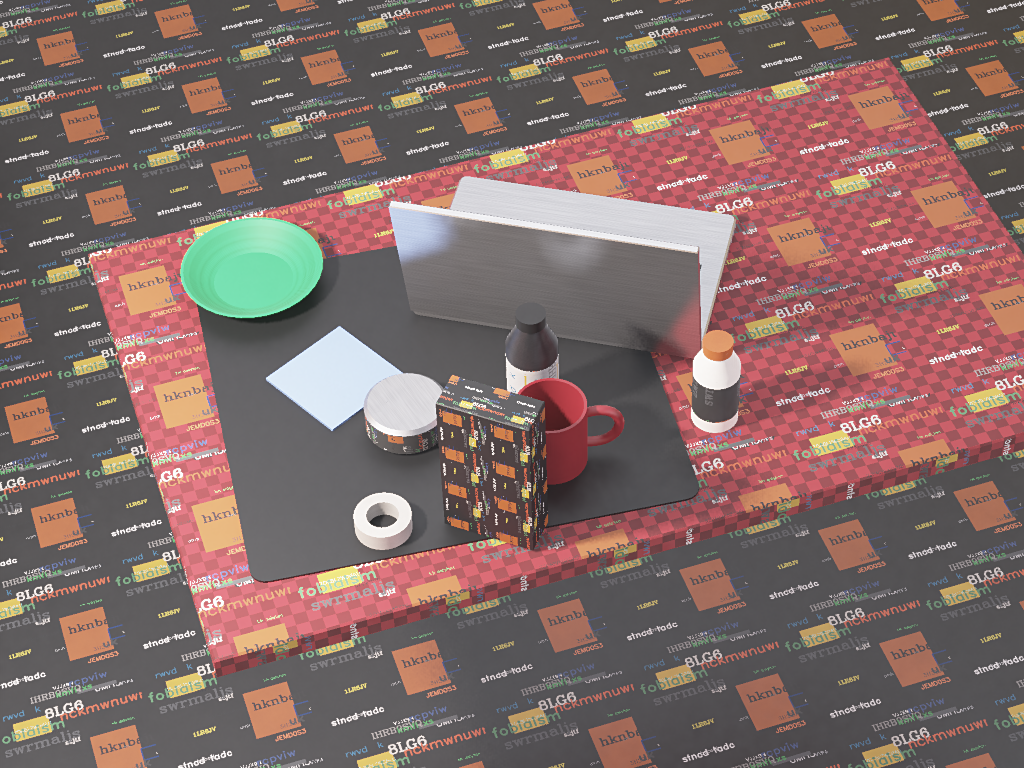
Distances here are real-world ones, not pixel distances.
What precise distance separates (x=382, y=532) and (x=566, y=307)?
12.45 inches

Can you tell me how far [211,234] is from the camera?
2.627 m

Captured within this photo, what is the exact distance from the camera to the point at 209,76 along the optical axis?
3.973 m

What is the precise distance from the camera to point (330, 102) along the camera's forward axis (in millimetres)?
3921

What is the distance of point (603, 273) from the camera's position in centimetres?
241.3

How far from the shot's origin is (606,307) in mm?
2466

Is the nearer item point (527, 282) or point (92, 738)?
point (527, 282)

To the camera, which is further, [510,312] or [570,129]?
[570,129]

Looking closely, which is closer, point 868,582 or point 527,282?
point 527,282

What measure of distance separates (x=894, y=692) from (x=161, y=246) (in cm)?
112.4

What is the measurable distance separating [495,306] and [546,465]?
26.2cm

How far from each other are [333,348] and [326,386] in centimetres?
5.4

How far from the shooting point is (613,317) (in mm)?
2480

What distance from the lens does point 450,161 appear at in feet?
12.526

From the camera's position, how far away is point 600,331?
8.232ft

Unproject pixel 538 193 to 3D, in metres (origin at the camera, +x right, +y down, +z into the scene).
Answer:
(0.029, -0.208, 2.671)

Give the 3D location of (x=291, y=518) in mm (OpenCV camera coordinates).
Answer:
(-215, 131, 2386)
